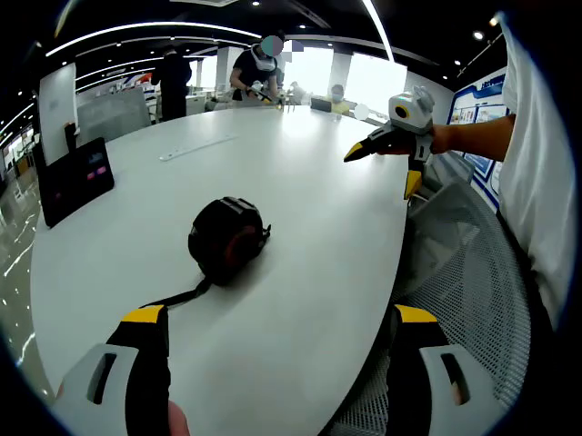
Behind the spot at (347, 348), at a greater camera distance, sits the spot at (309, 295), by 1.9 in.
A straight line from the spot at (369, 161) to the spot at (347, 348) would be 25.5 in long.
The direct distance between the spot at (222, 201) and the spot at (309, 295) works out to 5.8 in.
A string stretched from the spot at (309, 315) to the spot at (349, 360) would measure 2.8 in.
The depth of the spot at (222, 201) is 7.3 in.
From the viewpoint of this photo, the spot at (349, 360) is 6.2 in away.
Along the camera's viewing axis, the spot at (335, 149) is 26.7 in out.
